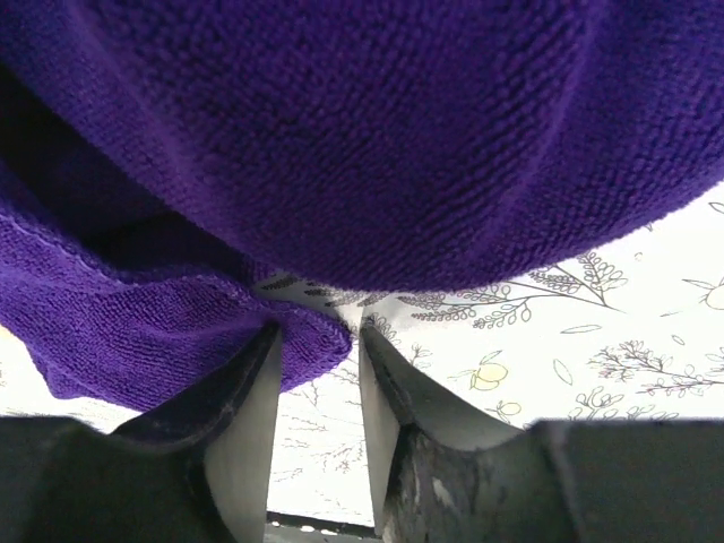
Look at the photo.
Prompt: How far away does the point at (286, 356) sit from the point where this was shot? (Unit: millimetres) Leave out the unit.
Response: 146

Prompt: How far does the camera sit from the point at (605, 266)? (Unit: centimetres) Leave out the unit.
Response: 13.5

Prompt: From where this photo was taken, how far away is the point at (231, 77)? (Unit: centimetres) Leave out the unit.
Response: 4.8

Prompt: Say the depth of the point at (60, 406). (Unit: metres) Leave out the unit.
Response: 0.180

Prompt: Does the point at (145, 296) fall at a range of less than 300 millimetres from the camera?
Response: yes

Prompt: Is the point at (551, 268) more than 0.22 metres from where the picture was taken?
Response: no

